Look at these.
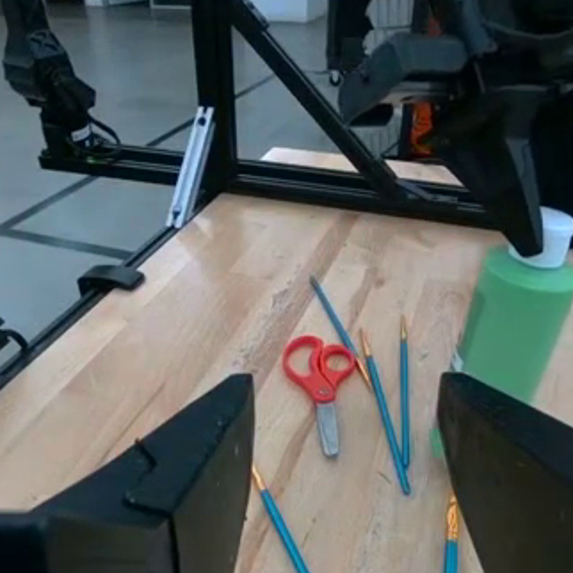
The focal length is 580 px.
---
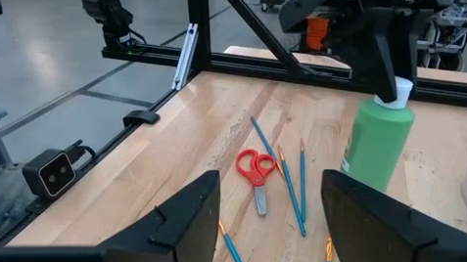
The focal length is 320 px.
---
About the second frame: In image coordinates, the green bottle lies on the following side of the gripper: right.
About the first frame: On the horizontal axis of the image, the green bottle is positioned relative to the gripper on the right.
